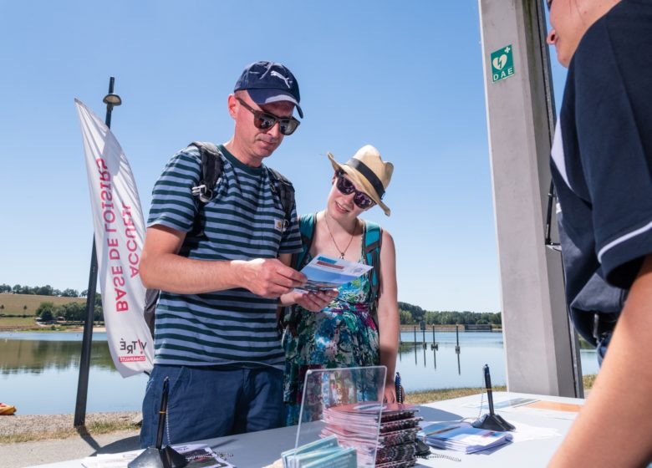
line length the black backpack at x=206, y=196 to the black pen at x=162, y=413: 0.51 m
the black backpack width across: 0.32 m
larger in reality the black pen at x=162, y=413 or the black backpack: the black backpack
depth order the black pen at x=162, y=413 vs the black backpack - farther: the black backpack
